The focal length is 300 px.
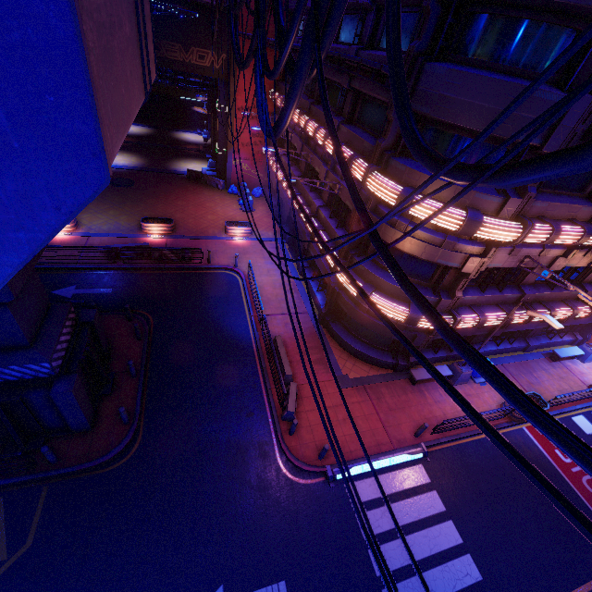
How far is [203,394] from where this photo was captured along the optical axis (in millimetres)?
13633

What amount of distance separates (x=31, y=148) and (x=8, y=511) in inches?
474

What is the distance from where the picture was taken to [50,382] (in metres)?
9.95

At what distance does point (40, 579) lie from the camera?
333 inches

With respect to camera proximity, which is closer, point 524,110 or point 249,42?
point 524,110

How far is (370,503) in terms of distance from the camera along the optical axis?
37.9ft

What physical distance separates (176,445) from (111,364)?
5031 millimetres

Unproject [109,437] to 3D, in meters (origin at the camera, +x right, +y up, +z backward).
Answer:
(-7.18, -5.43, -11.40)

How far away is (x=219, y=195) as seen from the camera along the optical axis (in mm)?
29719

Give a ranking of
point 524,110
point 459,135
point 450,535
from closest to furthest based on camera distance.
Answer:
point 524,110 < point 459,135 < point 450,535

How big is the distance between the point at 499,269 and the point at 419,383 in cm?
708

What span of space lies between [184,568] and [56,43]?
12.7 meters

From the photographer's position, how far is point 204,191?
29.9 m

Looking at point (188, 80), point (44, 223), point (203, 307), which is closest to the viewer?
point (44, 223)

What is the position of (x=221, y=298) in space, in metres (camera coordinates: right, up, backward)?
(-4.71, -0.15, -18.73)

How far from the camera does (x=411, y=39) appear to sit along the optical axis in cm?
1063

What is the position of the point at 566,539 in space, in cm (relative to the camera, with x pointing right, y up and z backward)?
(1087, -979, -1189)

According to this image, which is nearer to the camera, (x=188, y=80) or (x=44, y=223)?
(x=44, y=223)

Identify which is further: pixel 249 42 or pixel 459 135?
pixel 249 42

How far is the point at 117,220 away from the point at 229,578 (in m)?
23.2

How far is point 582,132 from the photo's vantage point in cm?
925

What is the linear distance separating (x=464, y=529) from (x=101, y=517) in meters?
13.2

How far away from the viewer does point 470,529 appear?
11516 millimetres
